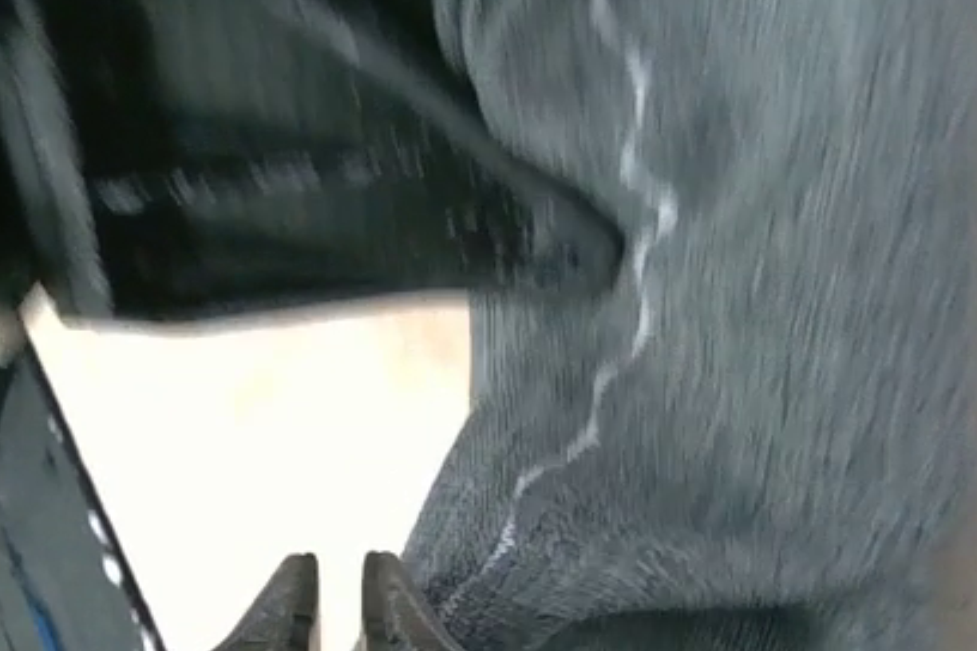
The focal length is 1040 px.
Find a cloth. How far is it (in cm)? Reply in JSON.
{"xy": [710, 8], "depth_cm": 14.4}
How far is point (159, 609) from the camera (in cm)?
31.8
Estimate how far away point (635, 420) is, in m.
0.156
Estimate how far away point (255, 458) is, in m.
0.271
